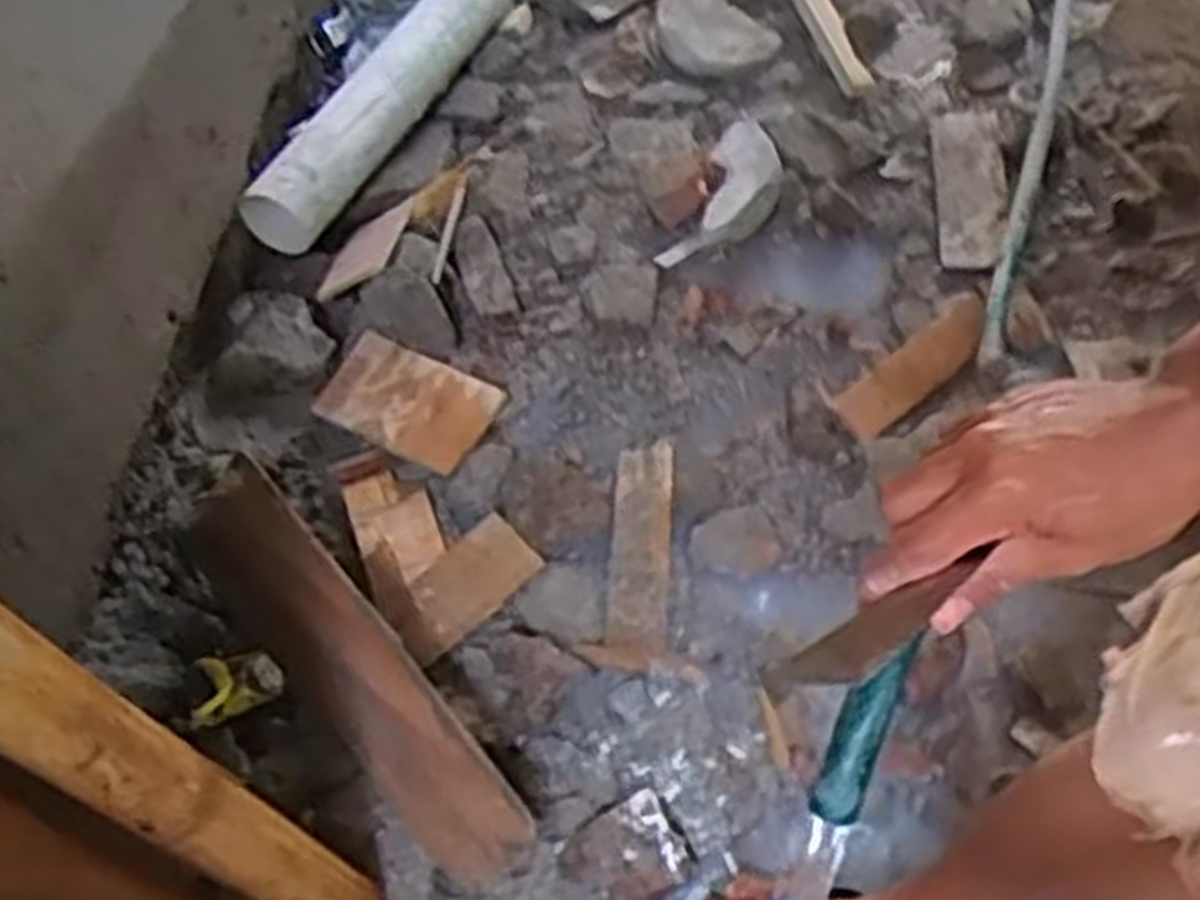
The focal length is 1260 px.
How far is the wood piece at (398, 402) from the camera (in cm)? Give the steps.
Edge pixels: (335, 371), (483, 437)
Physical size ≈ 16.8 cm
Apparent size = √((483 - 335)² + (437 - 371)²) = 162 px
Distance from the camera = focal length × physical size / apparent size = 1260 × 16.8 / 162 = 130.7 cm
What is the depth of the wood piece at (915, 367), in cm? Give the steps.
Edge pixels: (843, 425), (984, 310)
Physical size ≈ 18.3 cm
Apparent size = √((984 - 843)² + (425 - 310)²) = 182 px
Distance from the camera = focal length × physical size / apparent size = 1260 × 18.3 / 182 = 126.7 cm
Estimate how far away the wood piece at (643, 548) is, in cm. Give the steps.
Edge pixels: (653, 443), (642, 656)
Physical size ≈ 20.2 cm
Apparent size = √((653 - 642)² + (656 - 443)²) = 213 px
Distance from the camera = focal length × physical size / apparent size = 1260 × 20.2 / 213 = 119.5 cm
